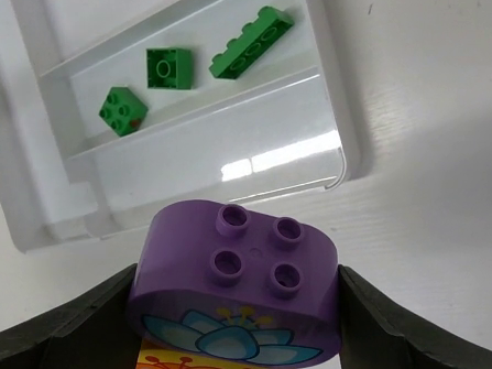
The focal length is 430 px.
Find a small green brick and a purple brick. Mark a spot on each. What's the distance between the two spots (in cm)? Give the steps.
Small green brick: at (262, 33), depth ≈ 29.8 cm
Purple brick: at (236, 283), depth ≈ 11.0 cm
Difference in the image plane ≈ 14.6 cm
Depth difference = 29.8 - 11.0 = 18.8 cm
Total distance = √(difference in the image plane² + depth difference²) = √(14.6² + 18.8²) = 23.8 cm
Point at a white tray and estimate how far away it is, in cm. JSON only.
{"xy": [266, 134], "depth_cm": 34.6}
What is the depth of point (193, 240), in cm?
11.7
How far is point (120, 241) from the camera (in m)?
0.452
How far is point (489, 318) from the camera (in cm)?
30.8
